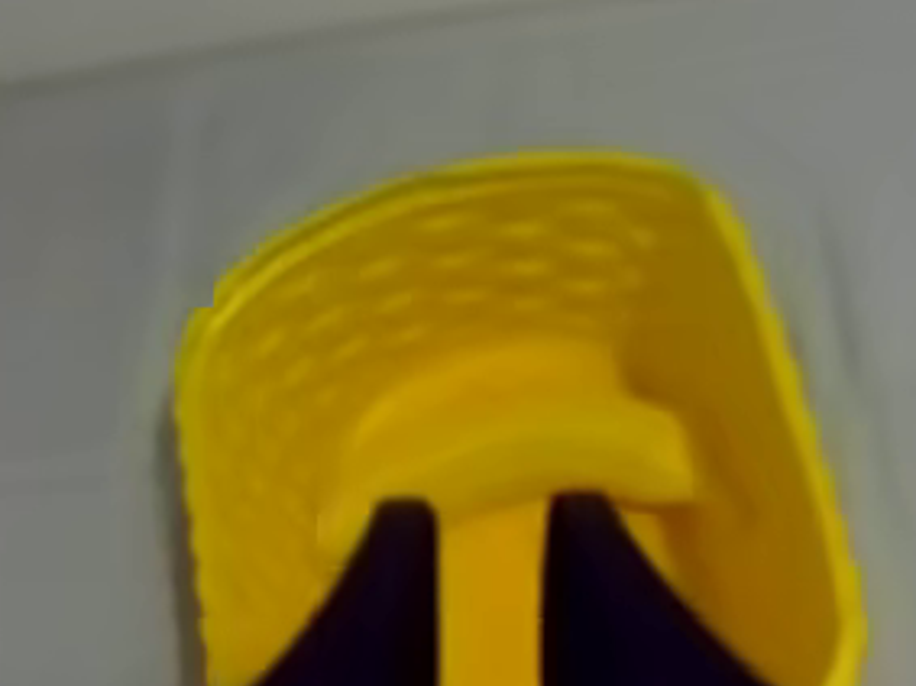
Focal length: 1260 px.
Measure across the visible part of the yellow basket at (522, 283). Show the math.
Actual span ≈ 19.1 cm
Edge pixels: (199, 601), (808, 411)
Span in pixels = sqrt((808 - 199)^2 + (601 - 411)^2) = 638 px
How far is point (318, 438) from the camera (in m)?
0.482
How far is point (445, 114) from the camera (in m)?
0.577
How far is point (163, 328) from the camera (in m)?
0.546
